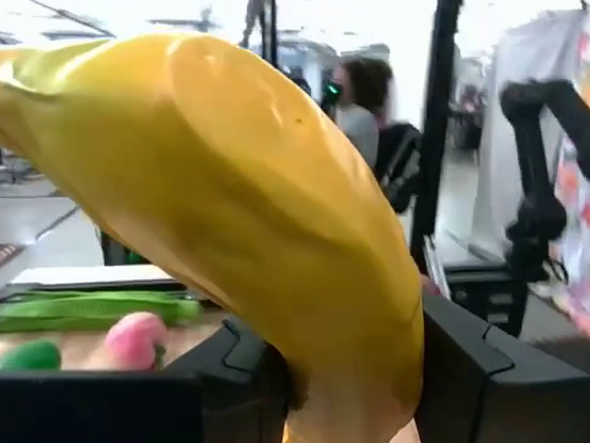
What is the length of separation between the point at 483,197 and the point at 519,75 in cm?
88.6

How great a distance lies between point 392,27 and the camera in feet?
13.154

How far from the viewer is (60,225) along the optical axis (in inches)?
143.27

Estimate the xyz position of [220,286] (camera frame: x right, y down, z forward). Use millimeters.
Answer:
(-12, 11, 66)

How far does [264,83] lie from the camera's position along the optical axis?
66 mm

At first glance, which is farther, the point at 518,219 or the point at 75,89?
the point at 518,219

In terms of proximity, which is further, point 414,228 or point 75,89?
point 414,228

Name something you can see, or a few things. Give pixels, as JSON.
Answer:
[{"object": "person", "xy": [361, 105]}]

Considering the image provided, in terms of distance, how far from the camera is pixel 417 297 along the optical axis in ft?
0.245

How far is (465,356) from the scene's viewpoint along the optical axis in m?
0.063

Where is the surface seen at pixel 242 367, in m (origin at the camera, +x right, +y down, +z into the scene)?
(-0.008, 0.022, 0.060)

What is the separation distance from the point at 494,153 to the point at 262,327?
319.2 cm

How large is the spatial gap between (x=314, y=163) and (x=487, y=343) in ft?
0.139

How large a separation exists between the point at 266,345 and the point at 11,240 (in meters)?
3.895

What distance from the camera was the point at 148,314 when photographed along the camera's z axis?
54.2cm

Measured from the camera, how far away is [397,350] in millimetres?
72

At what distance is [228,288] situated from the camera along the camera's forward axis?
0.066 m

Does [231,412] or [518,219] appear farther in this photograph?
[518,219]
